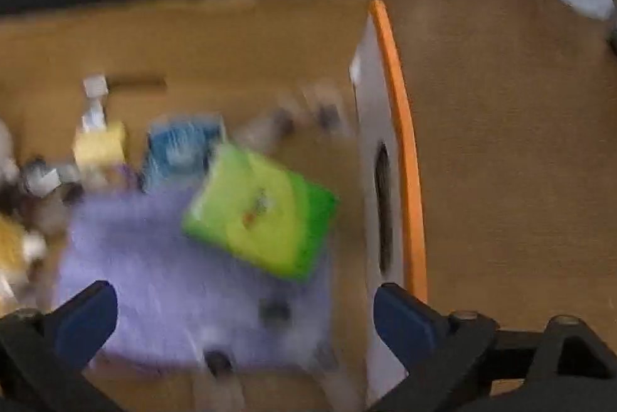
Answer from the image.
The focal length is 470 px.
### Going from the green packet at (258,215) to the purple cloth at (146,265), what are the camera-frame left/right, up/down and forward/back distances? (Unit: m) A rough figure will do.
0.06 left, then 0.03 down, then 0.01 forward

### Is the width of the green packet smaller than 0.11 m?
Yes.

